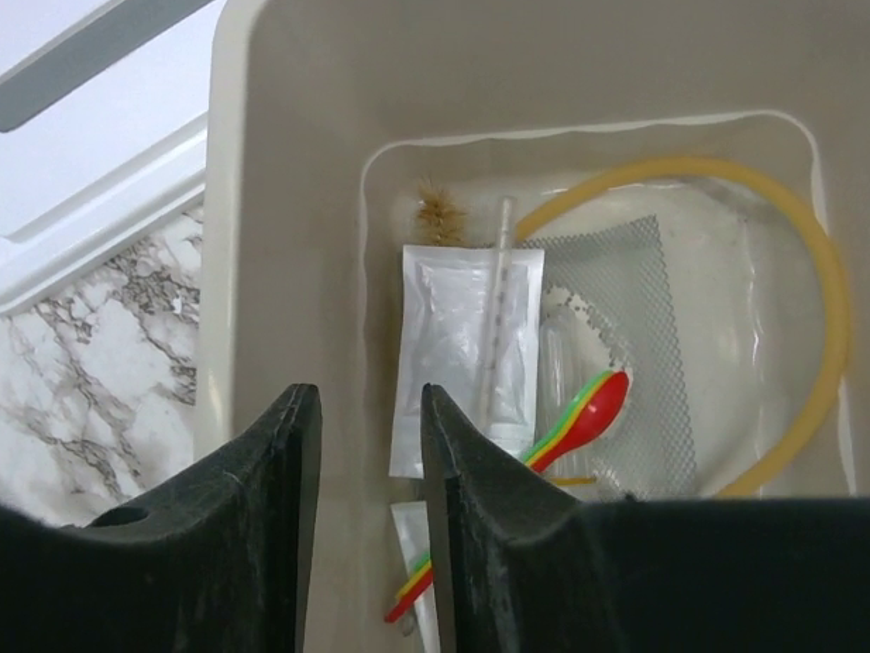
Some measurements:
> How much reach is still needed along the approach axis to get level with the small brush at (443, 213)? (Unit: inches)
5.6 inches
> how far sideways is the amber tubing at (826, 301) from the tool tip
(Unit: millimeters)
164 millimeters to the right
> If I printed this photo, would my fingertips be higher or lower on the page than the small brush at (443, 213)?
Lower
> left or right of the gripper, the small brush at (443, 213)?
Right
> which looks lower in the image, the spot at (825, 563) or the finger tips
The spot at (825, 563)
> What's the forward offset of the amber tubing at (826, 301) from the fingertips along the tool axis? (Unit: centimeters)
6.5 centimeters
